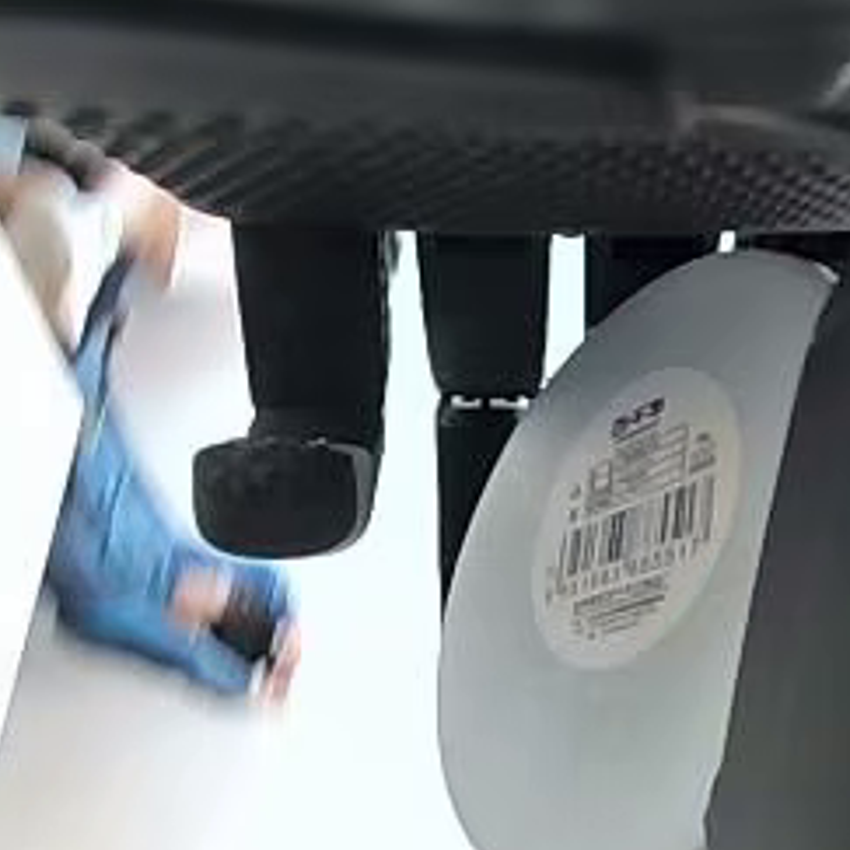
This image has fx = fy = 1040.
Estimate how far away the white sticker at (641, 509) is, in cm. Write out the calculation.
Real size ≈ 2.8 cm
Edge pixels: (574, 661), (700, 377)
Size in the image = √((700 - 574)² + (661 - 377)²) = 311 px
Distance = focal length × real size / size in the image = 1040 × 2.8 / 311 = 9.4 cm
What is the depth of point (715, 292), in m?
0.096
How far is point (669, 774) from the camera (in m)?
0.081
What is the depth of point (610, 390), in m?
0.104
